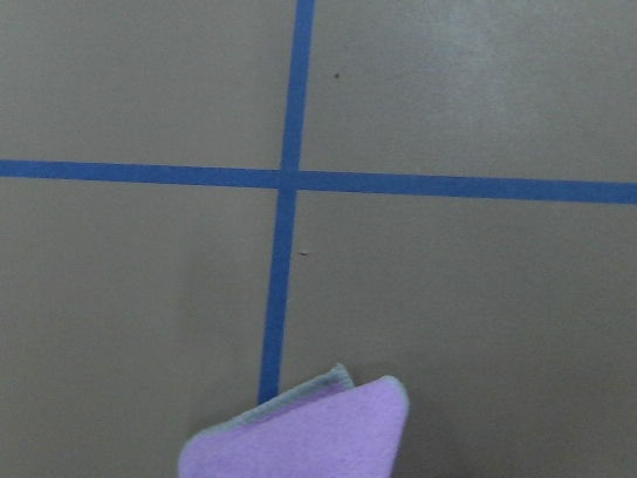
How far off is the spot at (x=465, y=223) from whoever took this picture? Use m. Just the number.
0.265

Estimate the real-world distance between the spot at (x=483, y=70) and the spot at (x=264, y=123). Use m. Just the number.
0.114

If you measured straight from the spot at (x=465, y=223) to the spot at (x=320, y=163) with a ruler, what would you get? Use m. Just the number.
0.078

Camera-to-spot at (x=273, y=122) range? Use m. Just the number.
0.288

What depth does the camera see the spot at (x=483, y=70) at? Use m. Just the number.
0.276

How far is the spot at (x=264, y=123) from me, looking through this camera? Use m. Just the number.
0.288

